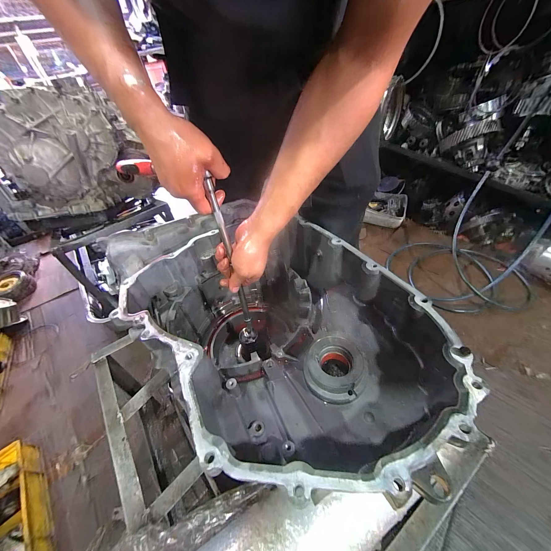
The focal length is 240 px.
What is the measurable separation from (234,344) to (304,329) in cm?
25.7

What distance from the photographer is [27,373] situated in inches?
36.46

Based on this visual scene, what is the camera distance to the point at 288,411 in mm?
298

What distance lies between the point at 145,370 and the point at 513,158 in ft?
5.516

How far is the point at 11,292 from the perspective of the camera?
112.4 centimetres

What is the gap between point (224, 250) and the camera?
15.60 inches

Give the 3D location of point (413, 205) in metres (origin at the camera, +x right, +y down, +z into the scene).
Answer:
(0.785, -0.399, 1.354)

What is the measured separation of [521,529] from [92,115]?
1590 mm

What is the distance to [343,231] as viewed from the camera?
451mm

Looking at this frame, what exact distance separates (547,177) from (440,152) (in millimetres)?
384

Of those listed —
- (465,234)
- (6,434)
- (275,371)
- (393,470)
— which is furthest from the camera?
(465,234)

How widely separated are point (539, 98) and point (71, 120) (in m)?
1.608

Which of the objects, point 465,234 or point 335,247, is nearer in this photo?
point 335,247

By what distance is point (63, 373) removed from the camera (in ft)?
2.981

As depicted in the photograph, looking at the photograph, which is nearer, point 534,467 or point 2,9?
point 534,467

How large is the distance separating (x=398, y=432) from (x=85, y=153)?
1100 mm

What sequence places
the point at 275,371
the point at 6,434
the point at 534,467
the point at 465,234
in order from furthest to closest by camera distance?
the point at 465,234 → the point at 6,434 → the point at 534,467 → the point at 275,371

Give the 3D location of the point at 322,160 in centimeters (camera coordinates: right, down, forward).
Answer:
(5.9, -14.6, 30.1)

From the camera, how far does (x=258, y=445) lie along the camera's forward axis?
281mm

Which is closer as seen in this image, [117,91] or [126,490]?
[117,91]

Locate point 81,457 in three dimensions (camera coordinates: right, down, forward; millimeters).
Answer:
(-591, 555, 723)

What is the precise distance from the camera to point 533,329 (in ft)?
2.886

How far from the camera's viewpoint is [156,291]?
0.460 m
